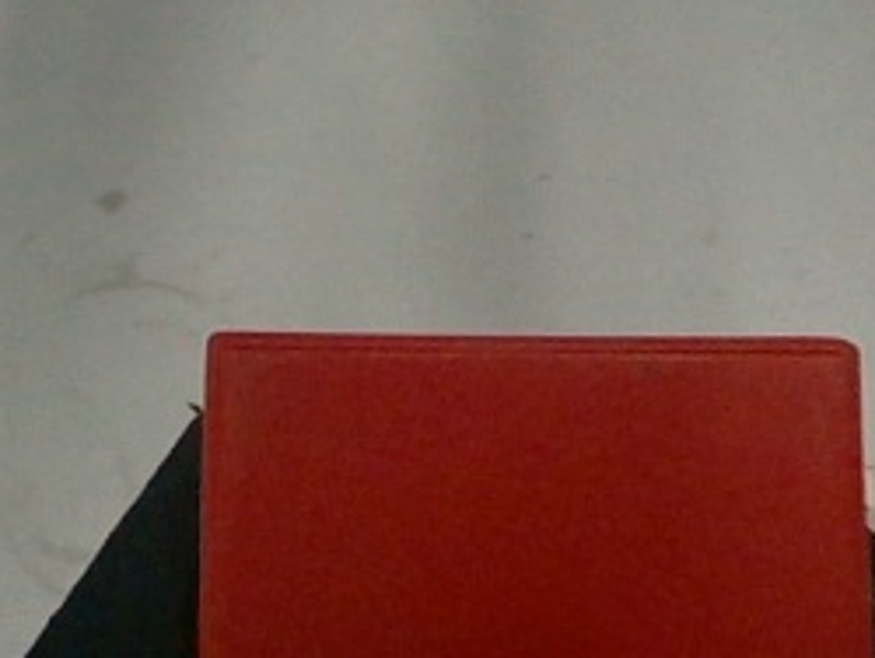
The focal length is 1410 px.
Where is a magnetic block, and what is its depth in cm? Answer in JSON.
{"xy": [533, 607], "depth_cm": 7.2}
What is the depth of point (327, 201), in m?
0.306
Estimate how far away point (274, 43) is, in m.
0.327
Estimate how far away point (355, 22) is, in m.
0.329
